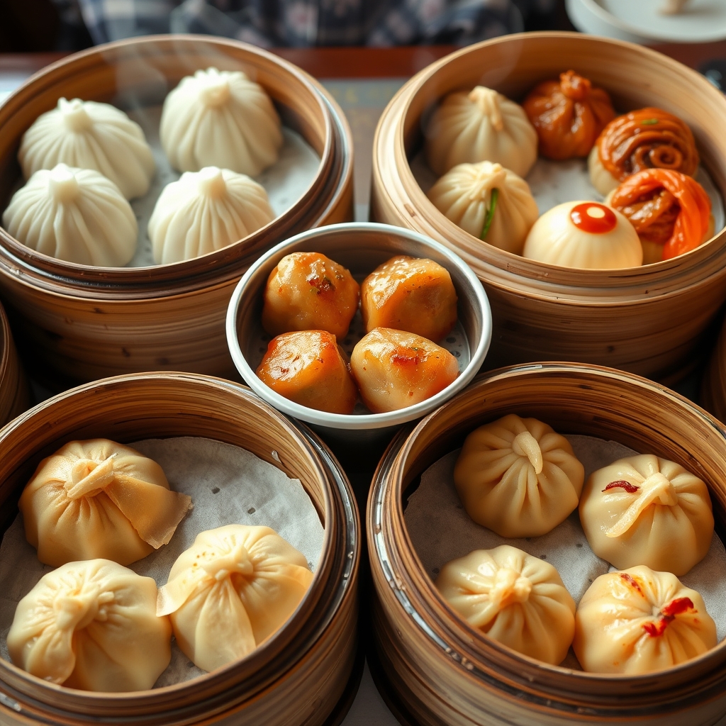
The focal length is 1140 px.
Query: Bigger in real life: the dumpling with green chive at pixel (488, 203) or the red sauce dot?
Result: dumpling with green chive
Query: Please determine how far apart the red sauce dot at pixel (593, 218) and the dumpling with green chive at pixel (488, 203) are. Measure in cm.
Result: 4.6
